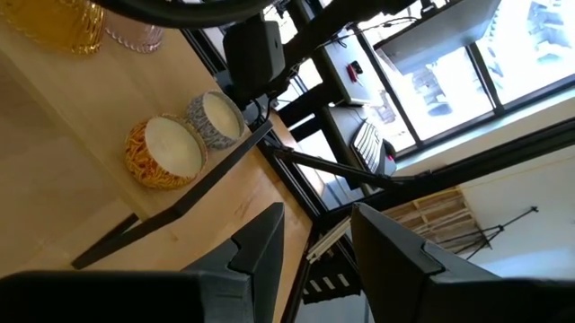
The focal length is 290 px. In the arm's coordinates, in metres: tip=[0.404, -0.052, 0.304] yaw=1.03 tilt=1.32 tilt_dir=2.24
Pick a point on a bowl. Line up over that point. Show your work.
Bowl: at (166, 155)
Spot straight below the gripper: below the picture
Gap right in the picture ≈ -0.012 m
Gap up in the picture ≈ 0.099 m
Picture right, in the arm's axes = (cos(yaw), sin(yaw)) = (cos(1.03), sin(1.03)) = (0.515, 0.857)
Picture up, in the arm's axes = (-sin(yaw), cos(yaw)) = (-0.857, 0.515)
Move = gap right × picture right + gap up × picture up = -0.012 × (0.515, 0.857) + 0.099 × (-0.857, 0.515) = (-0.091, 0.041) m
New position = tip + move = (0.404, -0.052) + (-0.091, 0.041) = (0.313, -0.011) m
Length of the move = √((-0.091)² + 0.041²) = 0.100 m
Lined up before moving (within 0.02 m)? 0.100 ≥ 0.02, so no
